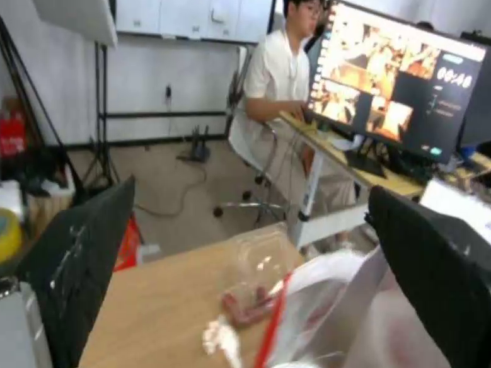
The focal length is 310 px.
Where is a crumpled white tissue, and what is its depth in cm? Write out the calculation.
Position in the image: (222, 339)
Edge pixels: (210, 355), (238, 338)
Apparent size = √((238 - 210)² + (355 - 338)²) = 33 px
Physical size ≈ 5.6 cm
Depth = focal length · physical size / apparent size = 310 · 5.6 / 33 = 52.6 cm
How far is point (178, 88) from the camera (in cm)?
298.7
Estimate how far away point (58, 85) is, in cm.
247.2
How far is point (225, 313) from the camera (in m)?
0.609
